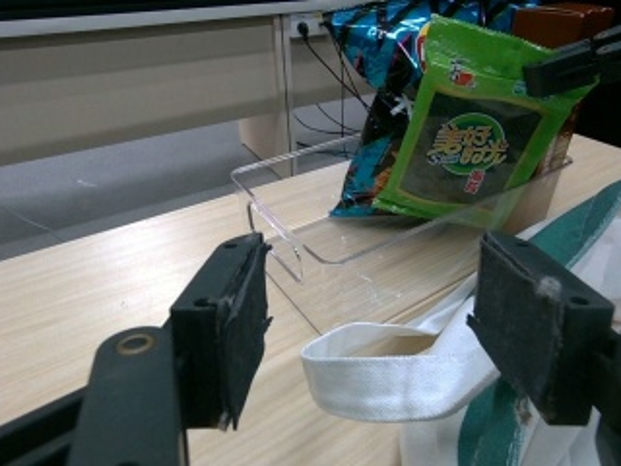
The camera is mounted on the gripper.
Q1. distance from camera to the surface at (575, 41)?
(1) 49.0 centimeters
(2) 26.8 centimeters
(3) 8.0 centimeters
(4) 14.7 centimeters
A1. 2

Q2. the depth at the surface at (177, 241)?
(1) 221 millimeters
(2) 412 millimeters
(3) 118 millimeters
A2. 2

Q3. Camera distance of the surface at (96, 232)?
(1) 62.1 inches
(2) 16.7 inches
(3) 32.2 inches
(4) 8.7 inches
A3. 1

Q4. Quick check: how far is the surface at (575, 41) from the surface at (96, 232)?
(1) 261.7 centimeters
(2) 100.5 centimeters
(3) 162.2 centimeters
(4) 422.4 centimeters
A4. 3

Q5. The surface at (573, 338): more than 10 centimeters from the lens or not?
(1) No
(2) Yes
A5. 1

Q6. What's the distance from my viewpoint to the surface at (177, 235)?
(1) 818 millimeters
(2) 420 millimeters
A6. 2

